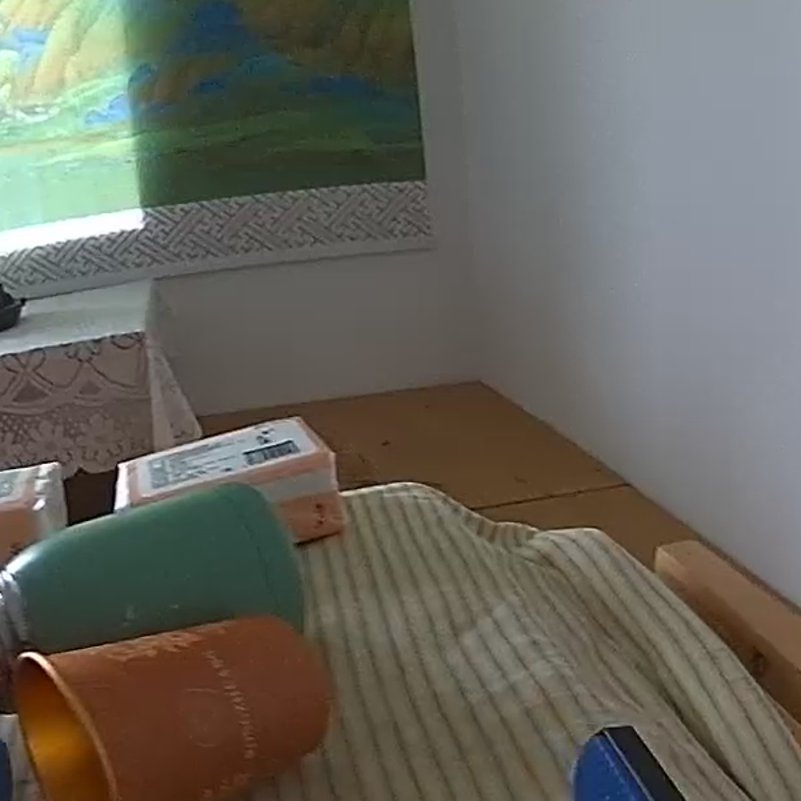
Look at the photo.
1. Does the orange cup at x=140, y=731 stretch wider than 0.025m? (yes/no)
Yes
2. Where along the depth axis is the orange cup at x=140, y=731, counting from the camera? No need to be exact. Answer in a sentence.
I'd say 0.22m.
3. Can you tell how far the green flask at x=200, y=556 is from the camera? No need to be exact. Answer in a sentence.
The green flask at x=200, y=556 sits about 0.30m away.
